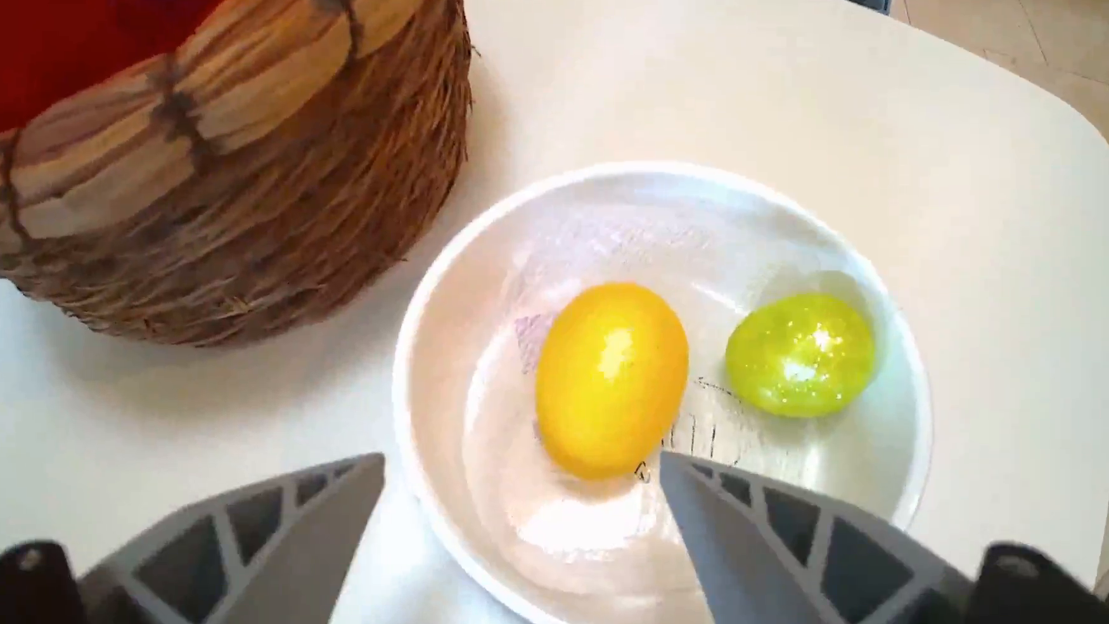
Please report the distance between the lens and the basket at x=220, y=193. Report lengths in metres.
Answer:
0.146 m.
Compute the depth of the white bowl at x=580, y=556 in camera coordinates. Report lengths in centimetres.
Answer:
I'd say 17.1 cm.
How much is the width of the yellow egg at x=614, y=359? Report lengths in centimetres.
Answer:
The yellow egg at x=614, y=359: about 3.9 cm.
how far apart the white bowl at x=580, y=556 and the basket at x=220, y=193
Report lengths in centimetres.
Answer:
Around 13.6 cm, point to point.
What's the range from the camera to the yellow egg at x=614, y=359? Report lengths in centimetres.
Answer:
16.0 cm, roughly.
